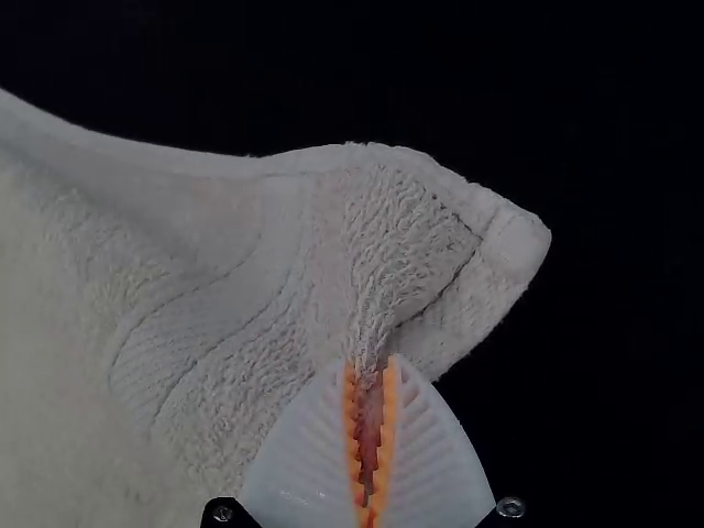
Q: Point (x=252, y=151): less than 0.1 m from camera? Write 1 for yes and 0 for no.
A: 0
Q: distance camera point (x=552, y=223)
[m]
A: 0.176 m
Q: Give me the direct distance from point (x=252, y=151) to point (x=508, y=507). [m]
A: 0.162 m
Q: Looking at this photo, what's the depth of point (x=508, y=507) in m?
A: 0.092 m
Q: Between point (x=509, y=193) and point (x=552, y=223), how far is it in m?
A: 0.017 m
